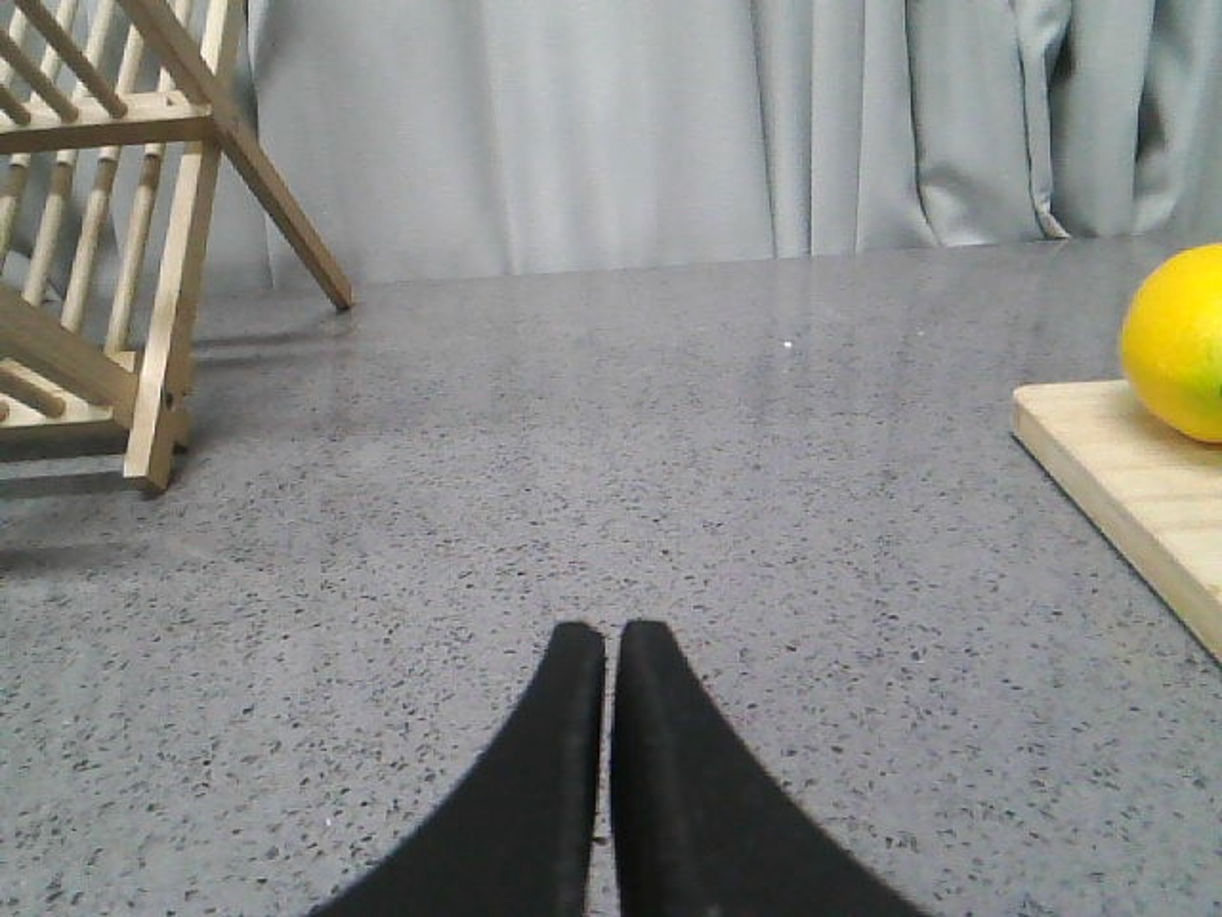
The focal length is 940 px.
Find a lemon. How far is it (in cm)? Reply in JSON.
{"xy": [1182, 344], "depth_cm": 29.8}
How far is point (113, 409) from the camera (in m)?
0.38
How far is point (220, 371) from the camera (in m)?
0.54
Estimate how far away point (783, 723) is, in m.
0.24
